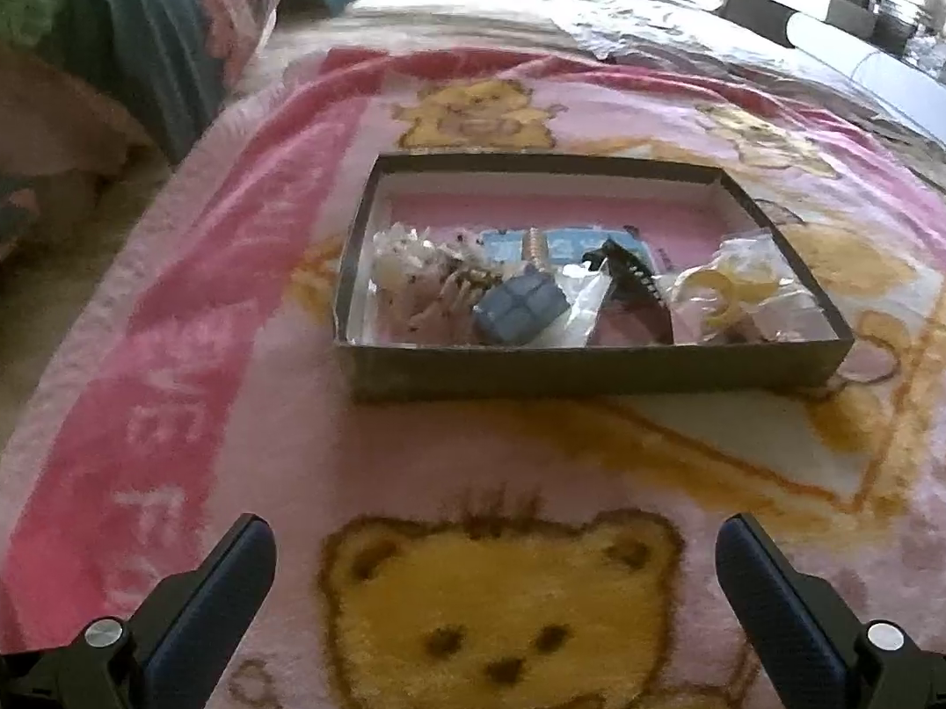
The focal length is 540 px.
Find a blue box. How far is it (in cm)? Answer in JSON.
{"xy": [522, 313], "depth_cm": 27.7}
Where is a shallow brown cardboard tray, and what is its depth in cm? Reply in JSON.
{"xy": [580, 371], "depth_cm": 26.9}
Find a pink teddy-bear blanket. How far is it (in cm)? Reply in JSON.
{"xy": [520, 656], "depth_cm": 18.7}
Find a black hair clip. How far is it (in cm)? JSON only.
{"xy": [629, 270], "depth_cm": 32.6}
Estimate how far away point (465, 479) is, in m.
0.245
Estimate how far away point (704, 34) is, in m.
1.123
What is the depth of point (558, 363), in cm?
26.3
